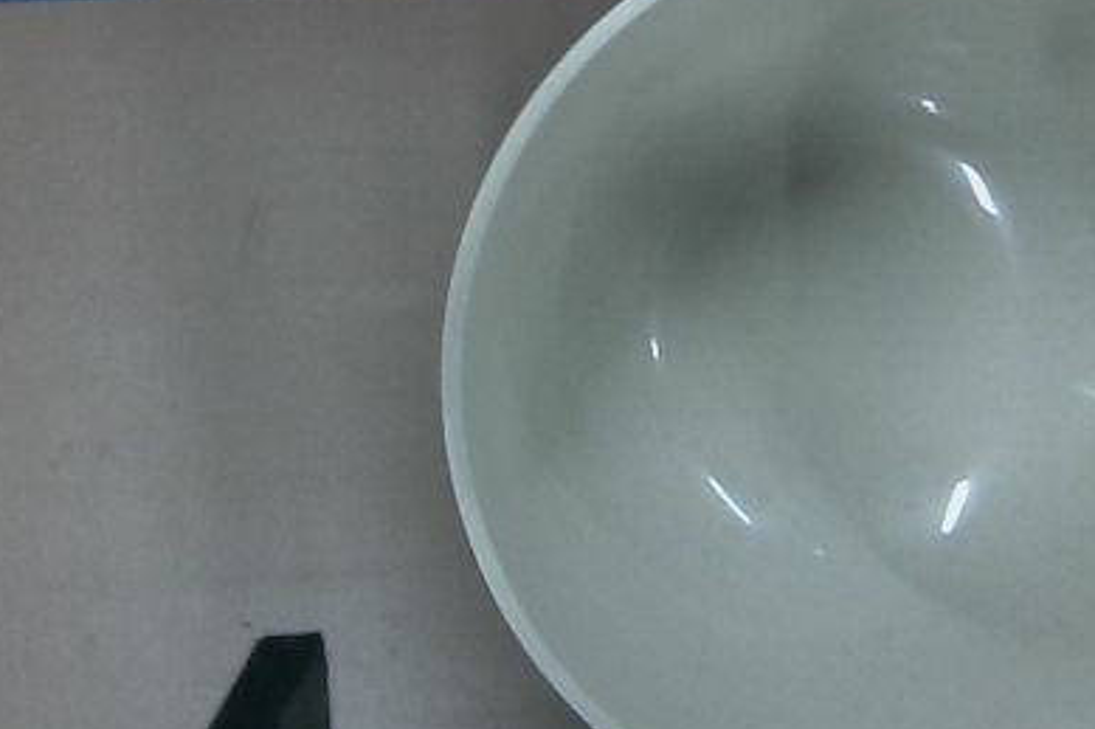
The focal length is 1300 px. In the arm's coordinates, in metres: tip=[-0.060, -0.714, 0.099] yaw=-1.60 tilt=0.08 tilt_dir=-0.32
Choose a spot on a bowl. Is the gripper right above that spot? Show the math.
Bowl: at (921, 330)
Going straight down, the gripper lands at: (669, 444)
Error right in the picture ≈ 0.052 m
Error up in the picture ≈ 0.024 m
Picture right, in the arm's axes = (cos(yaw), sin(yaw)) = (cos(-1.60), sin(-1.60)) = (-0.029, -1.000)
Picture up, in the arm's axes = (-sin(yaw), cos(yaw)) = (1.000, -0.029)
Move = error right × picture right + error up × picture up = 0.052 × (-0.029, -1.000) + 0.024 × (1.000, -0.029) = (0.022, -0.053) m
Goal = tip + move = (-0.060, -0.714) + (0.022, -0.053) = (-0.038, -0.767) m
Length of the move = √(0.022² + (-0.053)²) = 0.057 m
Lined up (within 0.02 m)? 0.057 ≥ 0.02, so no
